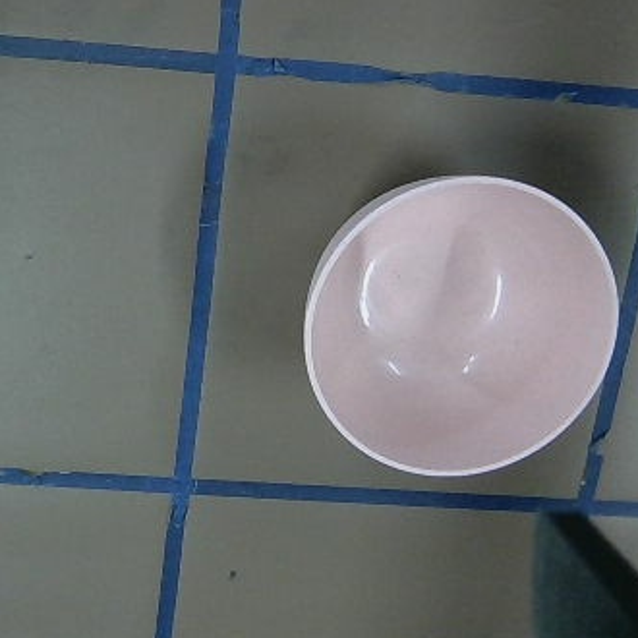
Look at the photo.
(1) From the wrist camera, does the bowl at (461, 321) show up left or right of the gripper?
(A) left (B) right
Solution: (B) right
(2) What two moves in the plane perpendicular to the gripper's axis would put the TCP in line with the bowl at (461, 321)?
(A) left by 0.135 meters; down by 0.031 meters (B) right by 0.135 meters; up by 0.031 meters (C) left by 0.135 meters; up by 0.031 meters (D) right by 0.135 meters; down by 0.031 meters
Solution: (D) right by 0.135 meters; down by 0.031 meters
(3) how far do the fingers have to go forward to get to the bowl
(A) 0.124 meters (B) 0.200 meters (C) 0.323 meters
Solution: (C) 0.323 meters
